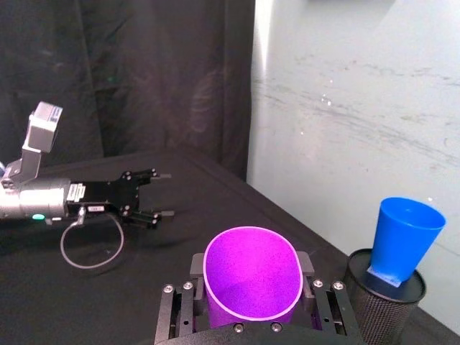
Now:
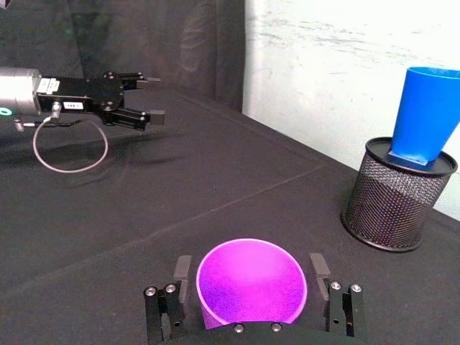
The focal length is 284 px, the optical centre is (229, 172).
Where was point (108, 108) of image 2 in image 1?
[125, 213]
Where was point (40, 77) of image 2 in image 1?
[69, 182]
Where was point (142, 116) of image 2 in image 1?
[154, 219]
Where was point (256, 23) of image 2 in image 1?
[262, 85]
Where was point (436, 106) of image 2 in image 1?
[403, 244]
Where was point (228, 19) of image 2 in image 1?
[234, 87]
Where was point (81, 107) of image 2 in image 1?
[102, 209]
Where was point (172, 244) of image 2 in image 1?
out of view
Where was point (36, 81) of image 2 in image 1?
[66, 189]
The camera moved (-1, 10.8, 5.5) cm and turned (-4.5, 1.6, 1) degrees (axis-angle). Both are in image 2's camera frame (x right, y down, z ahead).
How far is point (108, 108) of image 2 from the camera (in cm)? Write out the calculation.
Same point in image 1: (125, 213)
Lens distortion: small
Without the rotation = (125, 213) rotated by (4.5, -1.6, -1) degrees = (117, 193)
Parallax in y = 193 - 108 = 85 px
Pixels from centre = 193 - 172 = 21 px
Depth = (focal length * move down - pixels from centre * move ahead) / parallax = (284 * 10.8 - 21 * 5.5) / 85 = (3067.2 - 115.5) / 85 = 2951.7 / 85 = 34.7 cm
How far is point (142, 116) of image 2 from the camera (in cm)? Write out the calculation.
Same point in image 1: (154, 219)
Lens distortion: small
Without the rotation = (154, 219) rotated by (4.5, -1.6, -1) degrees = (147, 198)
Parallax in y = 198 - 116 = 82 px
Pixels from centre = 198 - 172 = 26 px
Depth = (focal length * move down - pixels from centre * move ahead) / parallax = (284 * 10.8 - 26 * 5.5) / 82 = (3067.2 - 143) / 82 = 2924.2 / 82 = 35.7 cm
